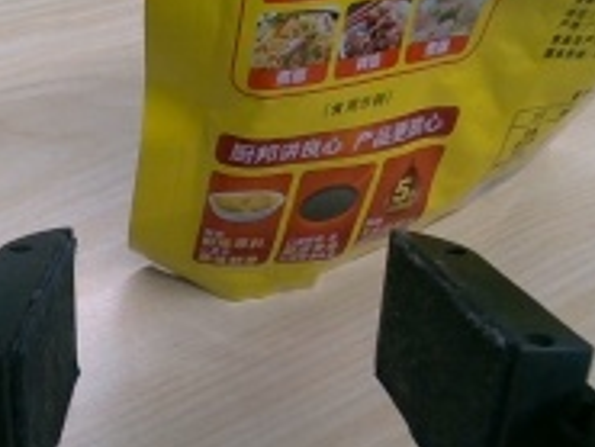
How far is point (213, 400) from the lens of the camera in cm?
14.4

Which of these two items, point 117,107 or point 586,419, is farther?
point 117,107

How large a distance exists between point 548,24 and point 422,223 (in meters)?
0.050

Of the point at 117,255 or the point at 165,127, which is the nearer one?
the point at 165,127

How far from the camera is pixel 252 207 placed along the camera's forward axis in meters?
0.138

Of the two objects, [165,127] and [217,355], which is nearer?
[165,127]

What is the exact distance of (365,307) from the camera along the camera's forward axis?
0.170 metres

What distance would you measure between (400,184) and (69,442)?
8.6 centimetres

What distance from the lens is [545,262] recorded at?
7.69 inches

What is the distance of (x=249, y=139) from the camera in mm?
125

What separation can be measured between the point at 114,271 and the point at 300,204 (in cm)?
4.8

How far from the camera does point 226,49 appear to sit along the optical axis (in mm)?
112

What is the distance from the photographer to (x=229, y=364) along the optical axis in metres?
0.150

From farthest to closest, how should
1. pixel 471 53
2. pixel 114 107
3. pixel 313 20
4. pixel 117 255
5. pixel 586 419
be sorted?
pixel 114 107
pixel 117 255
pixel 471 53
pixel 313 20
pixel 586 419

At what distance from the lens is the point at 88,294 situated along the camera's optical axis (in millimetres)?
152

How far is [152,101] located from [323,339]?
70 millimetres

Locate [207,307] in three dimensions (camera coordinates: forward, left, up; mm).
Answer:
(159, 21, -19)

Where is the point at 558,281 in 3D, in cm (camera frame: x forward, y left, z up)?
(19.2, -6.6, -1.5)

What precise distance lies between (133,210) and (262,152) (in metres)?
0.029

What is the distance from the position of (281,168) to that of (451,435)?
0.061 meters

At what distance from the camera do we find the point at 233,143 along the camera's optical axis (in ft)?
0.412

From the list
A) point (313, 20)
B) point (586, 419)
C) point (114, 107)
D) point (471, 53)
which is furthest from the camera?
point (114, 107)

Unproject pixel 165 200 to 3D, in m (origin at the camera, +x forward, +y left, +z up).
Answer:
(0.135, 0.026, 0.004)
